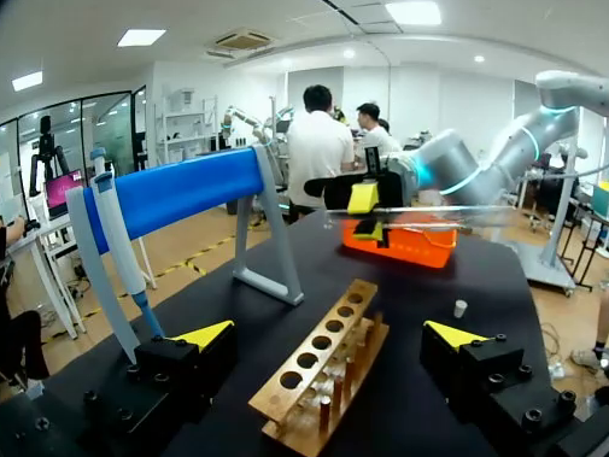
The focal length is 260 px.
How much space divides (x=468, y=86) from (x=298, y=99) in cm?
394.7

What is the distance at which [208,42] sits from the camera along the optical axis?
3.12 m

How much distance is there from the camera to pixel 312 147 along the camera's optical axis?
159.7 centimetres

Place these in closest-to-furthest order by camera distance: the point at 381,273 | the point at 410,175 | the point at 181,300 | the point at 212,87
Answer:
the point at 410,175 → the point at 181,300 → the point at 381,273 → the point at 212,87

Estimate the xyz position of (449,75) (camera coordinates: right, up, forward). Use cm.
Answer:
(276.0, 305.7, 378.2)

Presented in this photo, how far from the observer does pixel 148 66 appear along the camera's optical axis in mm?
3376

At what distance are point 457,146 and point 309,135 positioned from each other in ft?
4.25

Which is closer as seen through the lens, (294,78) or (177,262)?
(177,262)

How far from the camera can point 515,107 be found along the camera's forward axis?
3310 millimetres

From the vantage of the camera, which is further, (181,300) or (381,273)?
(381,273)

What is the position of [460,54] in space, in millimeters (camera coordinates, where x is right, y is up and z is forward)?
(2467, 2902, 2904)

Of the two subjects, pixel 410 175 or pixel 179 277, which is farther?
pixel 179 277

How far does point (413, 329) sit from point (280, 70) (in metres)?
6.45

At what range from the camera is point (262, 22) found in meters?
2.62

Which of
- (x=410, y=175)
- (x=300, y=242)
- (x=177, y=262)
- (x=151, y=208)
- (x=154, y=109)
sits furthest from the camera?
(x=154, y=109)

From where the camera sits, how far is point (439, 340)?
0.08m

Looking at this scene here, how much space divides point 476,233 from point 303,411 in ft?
9.68

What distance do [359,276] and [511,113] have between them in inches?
211.02

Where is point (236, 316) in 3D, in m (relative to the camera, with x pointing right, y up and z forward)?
(-0.120, -0.152, 0.419)

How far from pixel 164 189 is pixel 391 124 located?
540.4 centimetres

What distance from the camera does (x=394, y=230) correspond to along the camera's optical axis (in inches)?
21.88

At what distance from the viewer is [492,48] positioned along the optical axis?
2.21 m

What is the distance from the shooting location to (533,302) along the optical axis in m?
0.38
